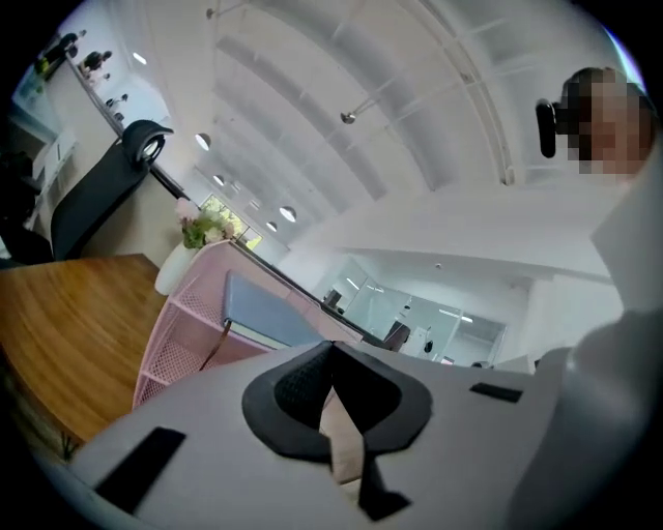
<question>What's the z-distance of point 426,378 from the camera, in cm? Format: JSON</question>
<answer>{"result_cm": 5.3}</answer>
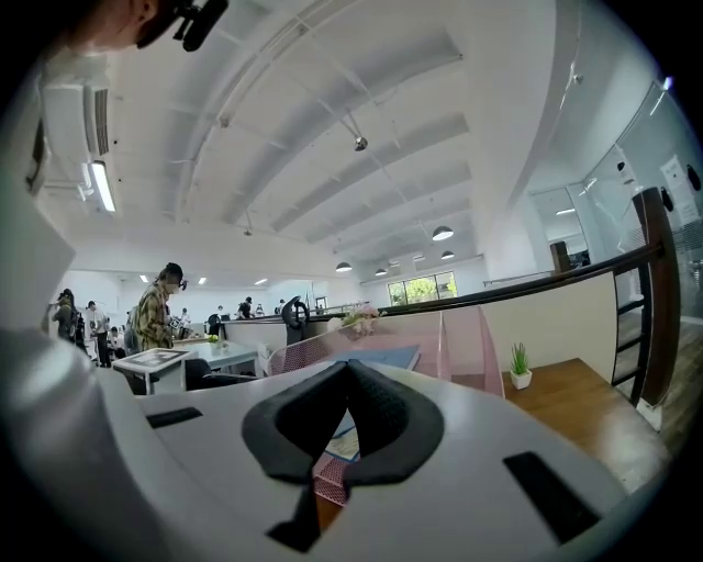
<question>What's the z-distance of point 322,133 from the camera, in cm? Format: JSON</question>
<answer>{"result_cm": 197.3}</answer>
